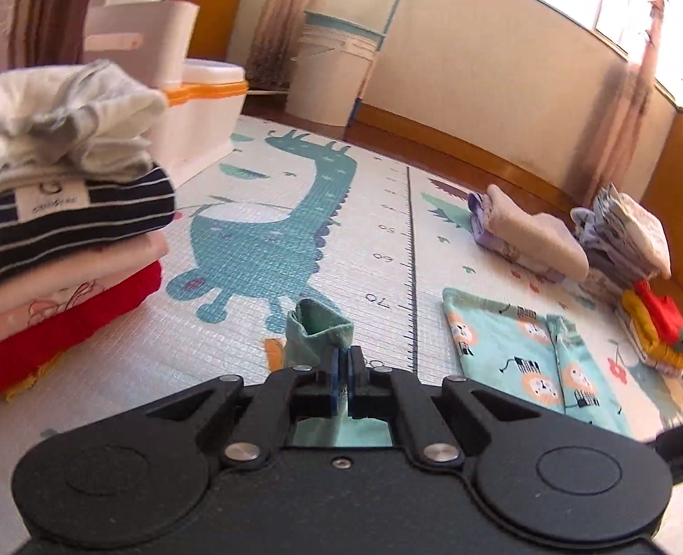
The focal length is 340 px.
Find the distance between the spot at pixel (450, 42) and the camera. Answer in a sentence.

That's 1.25 meters.

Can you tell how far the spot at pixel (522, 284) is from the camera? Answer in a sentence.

I'd say 0.57 meters.

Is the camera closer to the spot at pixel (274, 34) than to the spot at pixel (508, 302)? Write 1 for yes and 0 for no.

0

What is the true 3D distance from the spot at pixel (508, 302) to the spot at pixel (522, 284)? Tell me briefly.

0.16 meters

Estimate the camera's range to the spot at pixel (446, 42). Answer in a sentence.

It's 1.26 meters away.

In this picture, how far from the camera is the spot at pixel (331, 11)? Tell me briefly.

Around 1.26 meters.

